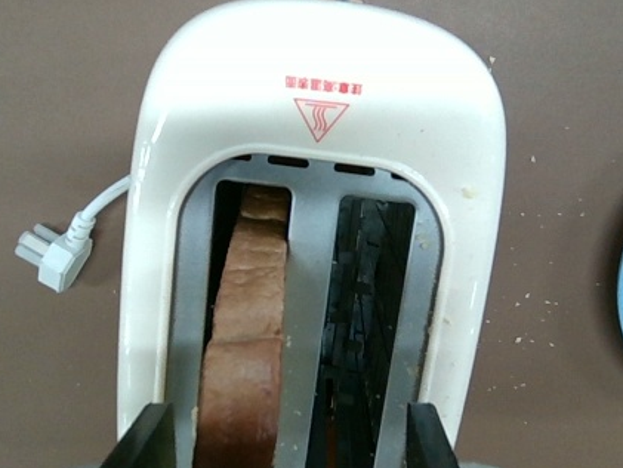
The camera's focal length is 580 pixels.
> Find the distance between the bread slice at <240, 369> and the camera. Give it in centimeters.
Close to 14.0 cm.
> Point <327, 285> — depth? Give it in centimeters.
Approximately 19.8 cm.
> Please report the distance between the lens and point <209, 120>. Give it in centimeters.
Point <209, 120> sits about 18.0 cm away.
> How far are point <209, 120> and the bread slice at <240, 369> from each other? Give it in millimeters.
Around 80 mm, point to point.
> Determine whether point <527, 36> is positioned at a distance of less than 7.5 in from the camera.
No
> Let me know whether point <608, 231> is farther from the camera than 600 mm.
No
